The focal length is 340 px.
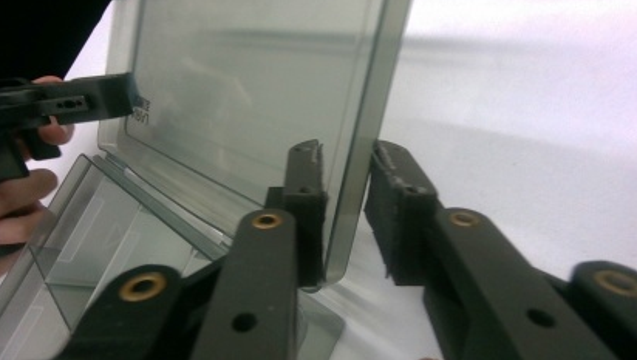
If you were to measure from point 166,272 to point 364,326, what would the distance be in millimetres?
85

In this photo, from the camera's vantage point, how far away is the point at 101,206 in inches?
7.31

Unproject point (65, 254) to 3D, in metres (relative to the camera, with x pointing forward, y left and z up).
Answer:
(0.178, 0.134, -0.039)

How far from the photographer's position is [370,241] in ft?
0.444

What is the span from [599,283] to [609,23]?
10.7 cm

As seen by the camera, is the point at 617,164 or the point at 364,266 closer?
the point at 617,164

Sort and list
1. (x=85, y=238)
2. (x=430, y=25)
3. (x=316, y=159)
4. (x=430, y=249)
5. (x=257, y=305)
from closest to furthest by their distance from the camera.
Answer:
(x=257, y=305) < (x=430, y=249) < (x=316, y=159) < (x=430, y=25) < (x=85, y=238)

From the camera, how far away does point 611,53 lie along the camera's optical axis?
112mm

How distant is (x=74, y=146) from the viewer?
0.328 meters

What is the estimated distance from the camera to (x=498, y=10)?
140 mm

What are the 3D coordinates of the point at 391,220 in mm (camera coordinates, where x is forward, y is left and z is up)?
(80, -17, -10)

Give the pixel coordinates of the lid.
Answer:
[257, 85]

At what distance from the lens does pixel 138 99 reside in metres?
0.226

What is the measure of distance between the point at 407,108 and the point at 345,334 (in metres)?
0.096

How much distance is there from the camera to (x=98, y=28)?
16.45 inches

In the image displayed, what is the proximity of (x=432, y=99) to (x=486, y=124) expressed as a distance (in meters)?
0.025

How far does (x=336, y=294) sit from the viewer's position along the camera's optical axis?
0.439ft

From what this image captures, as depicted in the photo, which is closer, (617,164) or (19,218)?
(617,164)
